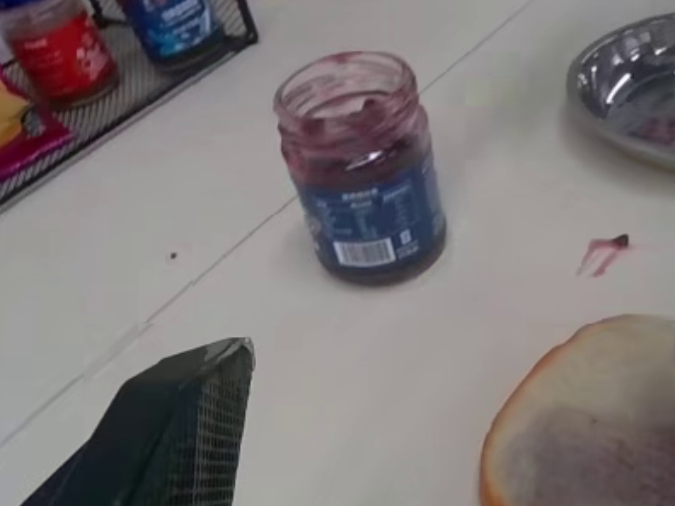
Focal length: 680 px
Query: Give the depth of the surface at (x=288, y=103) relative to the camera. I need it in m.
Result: Roughly 0.249 metres from the viewpoint.
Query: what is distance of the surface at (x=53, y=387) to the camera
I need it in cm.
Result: The depth is 28.6 centimetres.
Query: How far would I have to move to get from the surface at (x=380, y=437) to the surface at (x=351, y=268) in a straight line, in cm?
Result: 7.3 centimetres
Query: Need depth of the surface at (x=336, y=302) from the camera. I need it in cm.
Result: 28.1 centimetres or so.
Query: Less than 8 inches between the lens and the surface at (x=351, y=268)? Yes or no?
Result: No.
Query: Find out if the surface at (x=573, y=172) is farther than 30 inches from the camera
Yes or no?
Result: No.
